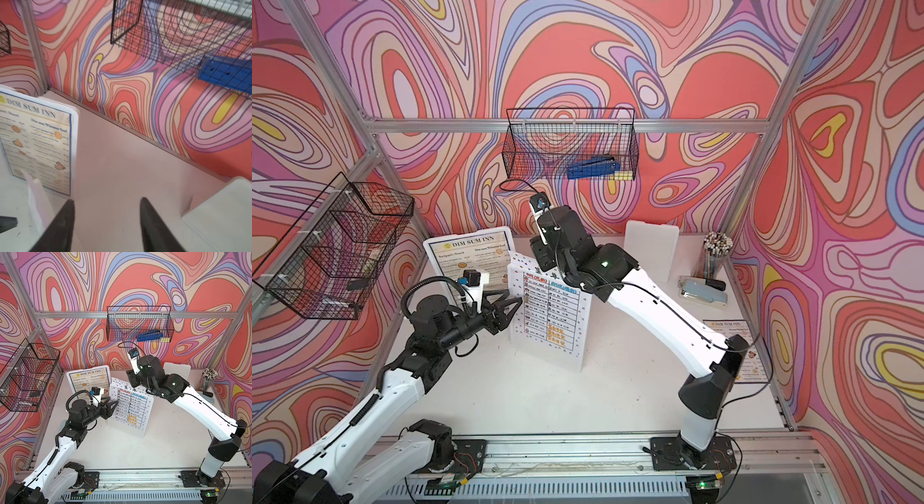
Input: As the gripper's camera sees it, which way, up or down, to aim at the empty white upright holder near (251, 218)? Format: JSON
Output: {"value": "down"}
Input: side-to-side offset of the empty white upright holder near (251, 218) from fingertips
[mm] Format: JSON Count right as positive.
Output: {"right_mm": 327}
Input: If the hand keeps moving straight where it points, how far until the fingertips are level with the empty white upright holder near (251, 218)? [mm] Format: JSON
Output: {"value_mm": 141}
